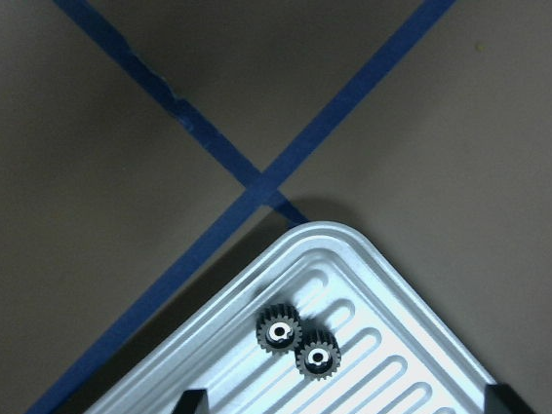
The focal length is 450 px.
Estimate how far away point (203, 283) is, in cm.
21.3
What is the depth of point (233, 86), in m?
0.20
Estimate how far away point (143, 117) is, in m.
0.20
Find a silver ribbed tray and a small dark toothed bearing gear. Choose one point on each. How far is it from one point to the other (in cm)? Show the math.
Silver ribbed tray: pixel (402, 401), depth ~ 22.8 cm
Small dark toothed bearing gear: pixel (279, 326), depth ~ 20.8 cm
Offset in the image plane ~ 7.4 cm
Depth offset = 22.8 - 20.8 = 2.0 cm
Total distance = sqrt(offset in the image plane**2 + depth offset**2) = sqrt(7.4**2 + 2.0**2) = 7.7 cm
